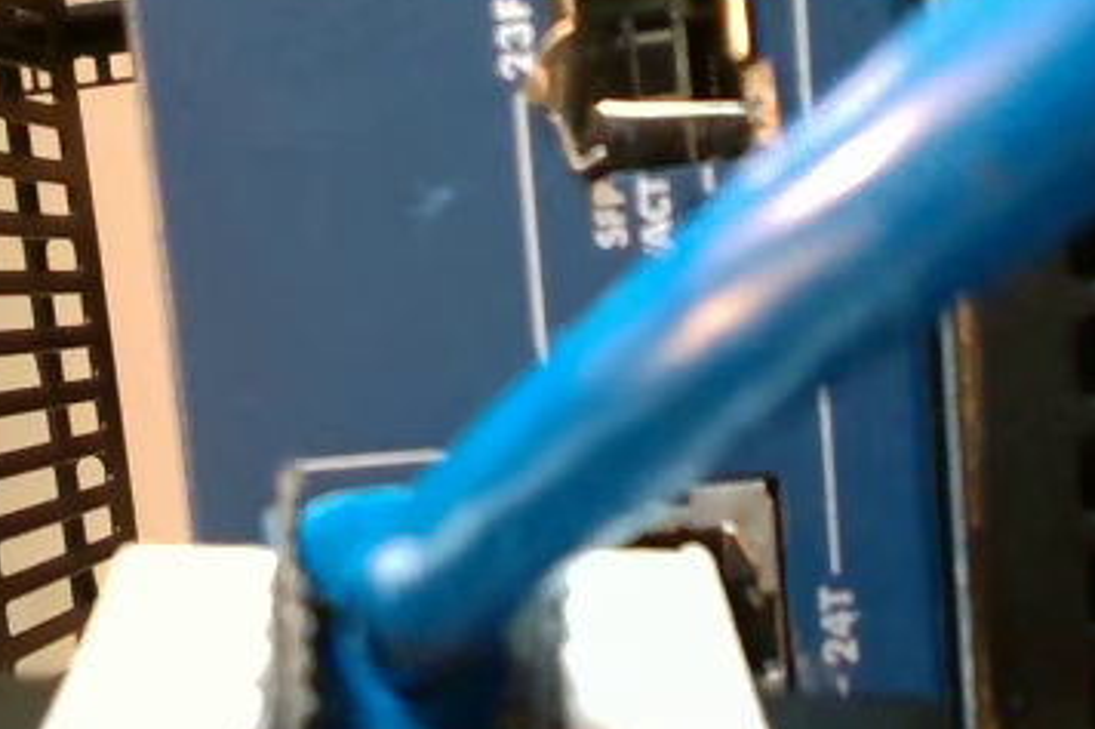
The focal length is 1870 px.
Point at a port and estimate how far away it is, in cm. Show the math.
Position in the image: (650, 78)
Edges: (552, 27), (755, 27)
Apparent span = 755 - 552 = 203 px
Real span ≈ 1.2 cm
Distance = focal length * real span / apparent span = 1870 * 1.2 / 203 = 11.1 cm
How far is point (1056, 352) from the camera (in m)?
0.10
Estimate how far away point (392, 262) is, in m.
0.12
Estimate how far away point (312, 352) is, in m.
0.12
